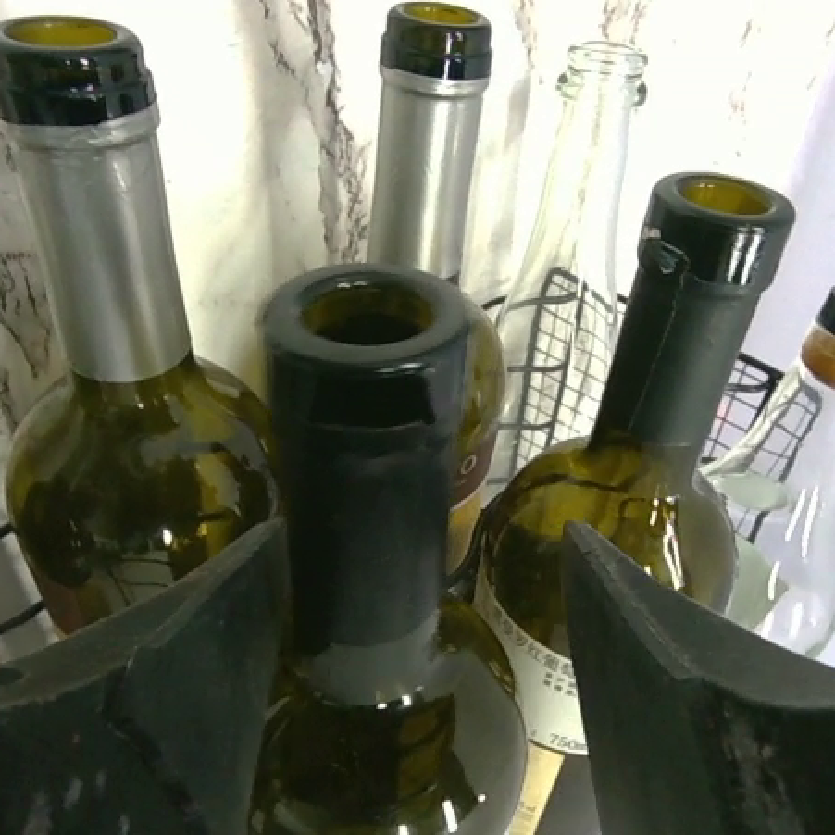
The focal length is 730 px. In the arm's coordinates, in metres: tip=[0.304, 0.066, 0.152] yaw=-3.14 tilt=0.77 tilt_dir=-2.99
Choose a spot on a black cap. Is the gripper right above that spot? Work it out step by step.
Black cap: pixel (56, 69)
Going straight down, the gripper lands at: (220, 367)
Offset right in the picture: about -0.017 m
Offset up in the picture: about 0.080 m
Picture right, in the arm's axes = (cos(yaw), sin(yaw)) = (cos(-3.14), sin(-3.14)) = (-1.000, -0.002)
Picture up, in the arm's axes = (-sin(yaw), cos(yaw)) = (0.002, -1.000)
Move = offset right * picture right + offset up * picture up = -0.017 * (-1.000, -0.002) + 0.080 * (0.002, -1.000) = (0.017, -0.080) m
New position = tip + move = (0.304, 0.066) + (0.017, -0.080) = (0.321, -0.014) m
Distance to move = sqrt(0.017^2 + (-0.080)^2) = 0.082 m
Lined up (within 0.02 m)? 0.082 >= 0.02, so no
